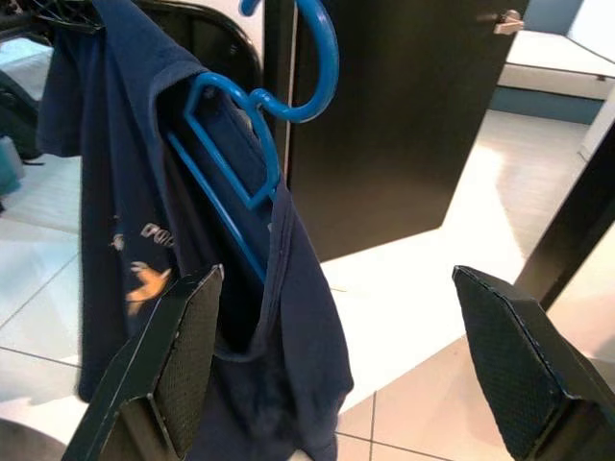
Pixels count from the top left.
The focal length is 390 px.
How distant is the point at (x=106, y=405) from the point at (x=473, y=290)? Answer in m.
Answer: 0.086 m
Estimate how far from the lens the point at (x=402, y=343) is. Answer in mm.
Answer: 1023 mm
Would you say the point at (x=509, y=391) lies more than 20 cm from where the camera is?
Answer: No
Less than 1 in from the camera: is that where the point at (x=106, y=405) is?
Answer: No
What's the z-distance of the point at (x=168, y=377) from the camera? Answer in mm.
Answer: 74 mm
